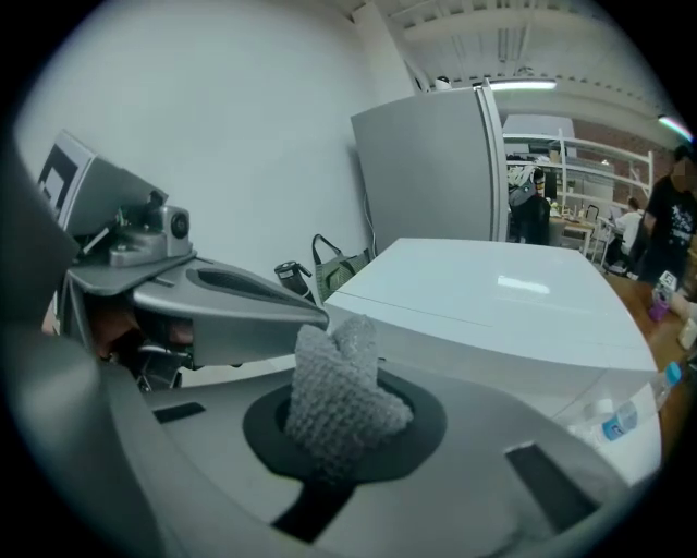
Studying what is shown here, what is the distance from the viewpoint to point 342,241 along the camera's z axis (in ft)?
2.45

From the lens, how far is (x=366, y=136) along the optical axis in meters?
0.53

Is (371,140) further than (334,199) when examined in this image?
No

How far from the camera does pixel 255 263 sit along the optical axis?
482mm

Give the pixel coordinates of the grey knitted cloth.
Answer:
(335, 393)

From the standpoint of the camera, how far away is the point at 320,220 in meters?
0.65

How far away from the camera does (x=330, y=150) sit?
0.65m

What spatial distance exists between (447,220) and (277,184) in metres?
0.65

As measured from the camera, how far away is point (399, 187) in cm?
60.5

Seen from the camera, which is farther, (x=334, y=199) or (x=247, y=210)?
(x=334, y=199)

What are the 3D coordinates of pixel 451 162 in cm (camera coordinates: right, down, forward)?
(35.7, -40.3, 45.7)

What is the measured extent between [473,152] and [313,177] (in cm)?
60.3

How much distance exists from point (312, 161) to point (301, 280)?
49.7cm

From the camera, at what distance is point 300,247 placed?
0.59 metres

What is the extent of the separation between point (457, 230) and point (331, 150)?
2.156 ft

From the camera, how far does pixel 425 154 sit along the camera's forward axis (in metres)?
0.48

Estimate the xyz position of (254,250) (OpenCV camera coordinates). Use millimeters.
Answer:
(-305, -86, 476)
